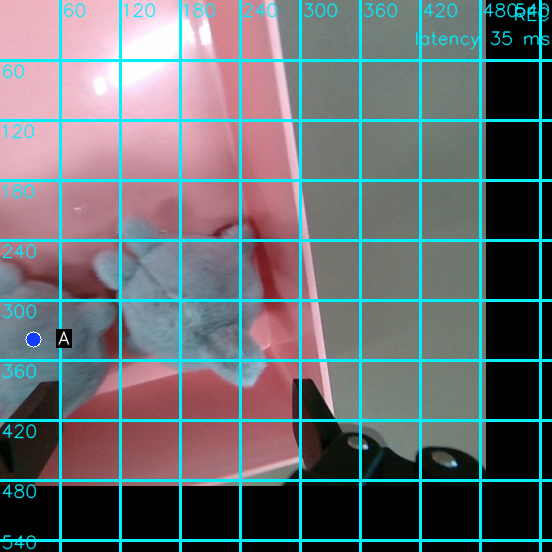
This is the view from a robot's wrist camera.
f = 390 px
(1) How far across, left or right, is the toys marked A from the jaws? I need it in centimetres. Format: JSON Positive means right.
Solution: {"right_cm": -9.0}
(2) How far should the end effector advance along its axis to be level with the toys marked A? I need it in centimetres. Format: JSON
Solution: {"estimate_cm": 7.2}
